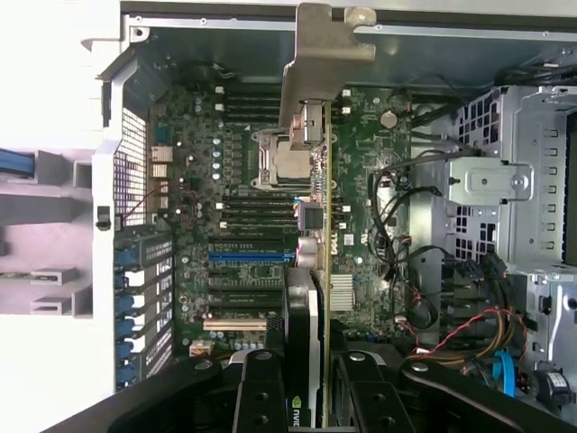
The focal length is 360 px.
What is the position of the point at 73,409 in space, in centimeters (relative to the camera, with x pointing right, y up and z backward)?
(-27.4, -24.1, -44.8)

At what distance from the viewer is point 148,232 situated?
0.375 metres

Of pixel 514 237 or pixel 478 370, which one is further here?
pixel 514 237

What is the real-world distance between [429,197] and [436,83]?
135mm

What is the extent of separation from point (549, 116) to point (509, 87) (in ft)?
0.161

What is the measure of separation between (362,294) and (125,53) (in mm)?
351

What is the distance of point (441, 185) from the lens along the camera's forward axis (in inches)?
17.34

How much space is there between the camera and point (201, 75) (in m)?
0.399

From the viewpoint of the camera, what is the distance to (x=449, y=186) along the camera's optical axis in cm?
35.6

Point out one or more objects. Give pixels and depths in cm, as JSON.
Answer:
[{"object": "motherboard", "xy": [244, 225], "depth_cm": 42.6}, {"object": "gpu", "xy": [305, 303], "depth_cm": 12.9}]

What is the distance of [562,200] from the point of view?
358 mm

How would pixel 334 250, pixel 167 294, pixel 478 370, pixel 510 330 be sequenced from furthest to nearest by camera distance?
pixel 334 250, pixel 167 294, pixel 510 330, pixel 478 370

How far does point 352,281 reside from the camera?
430 millimetres

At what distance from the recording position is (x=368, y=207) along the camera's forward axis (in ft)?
1.419

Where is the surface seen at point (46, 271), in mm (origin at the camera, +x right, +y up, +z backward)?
(-285, -61, -415)

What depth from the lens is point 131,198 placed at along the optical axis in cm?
33.9

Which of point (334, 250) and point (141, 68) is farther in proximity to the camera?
point (334, 250)

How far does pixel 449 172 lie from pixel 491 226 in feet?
0.252
